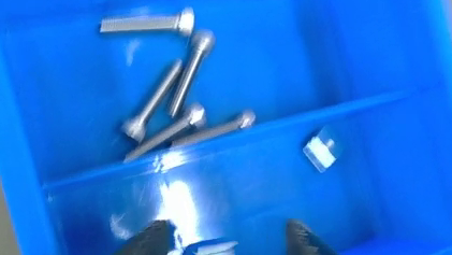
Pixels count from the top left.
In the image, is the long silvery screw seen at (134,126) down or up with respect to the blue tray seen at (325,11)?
down
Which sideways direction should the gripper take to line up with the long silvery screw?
left
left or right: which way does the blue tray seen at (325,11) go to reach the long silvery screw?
left
